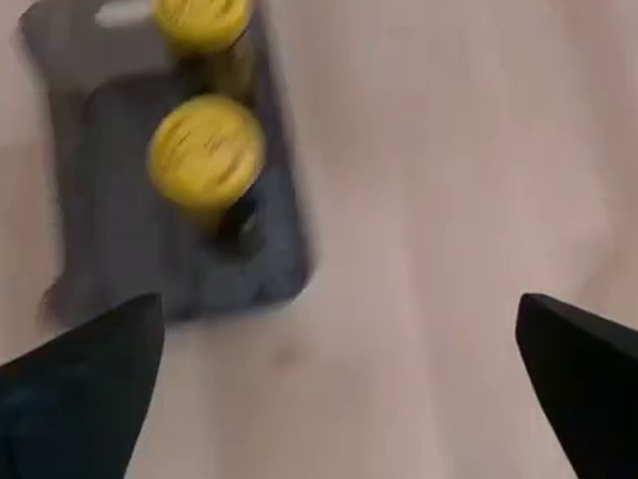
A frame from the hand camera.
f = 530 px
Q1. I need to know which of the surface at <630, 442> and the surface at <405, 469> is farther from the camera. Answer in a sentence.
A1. That would be the surface at <405, 469>.

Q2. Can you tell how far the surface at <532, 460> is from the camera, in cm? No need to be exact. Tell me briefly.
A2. Close to 33 cm.

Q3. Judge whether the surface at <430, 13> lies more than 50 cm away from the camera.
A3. nope

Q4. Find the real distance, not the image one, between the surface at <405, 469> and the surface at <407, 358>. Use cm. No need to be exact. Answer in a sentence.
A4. It comes to 7 cm.

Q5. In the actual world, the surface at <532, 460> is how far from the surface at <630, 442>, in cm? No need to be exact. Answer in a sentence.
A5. They're about 28 cm apart.

